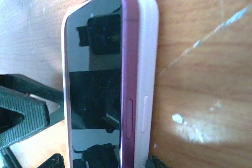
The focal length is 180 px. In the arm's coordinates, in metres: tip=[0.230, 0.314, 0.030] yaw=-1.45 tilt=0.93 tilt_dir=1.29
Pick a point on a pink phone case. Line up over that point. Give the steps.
Pink phone case: pixel (149, 81)
Where the gripper would land: (108, 160)
Gap right in the image: about 0.017 m
Gap up in the image: about 0.042 m
Image right, in the arm's axes = (cos(yaw), sin(yaw)) = (cos(-1.45), sin(-1.45)) = (0.121, -0.993)
Image up, in the arm's axes = (-sin(yaw), cos(yaw)) = (0.993, 0.121)
Move = gap right * image right + gap up * image up = 0.017 * (0.121, -0.993) + 0.042 * (0.993, 0.121) = (0.044, -0.012) m
New position = tip + move = (0.230, 0.314) + (0.044, -0.012) = (0.274, 0.302) m
Distance to move = sqrt(0.044^2 + (-0.012)^2) = 0.046 m
Already lined up (within 0.02 m)? 0.046 >= 0.02, so no
